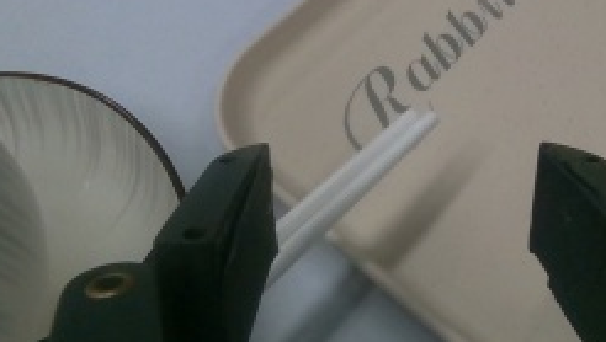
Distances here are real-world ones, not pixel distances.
1. Give me the direct distance from the point at (543, 109) to the point at (516, 247).
48 millimetres
2. How far back from the lens is the point at (107, 222)?
168 millimetres
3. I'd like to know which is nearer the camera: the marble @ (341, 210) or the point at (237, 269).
can't see any marble
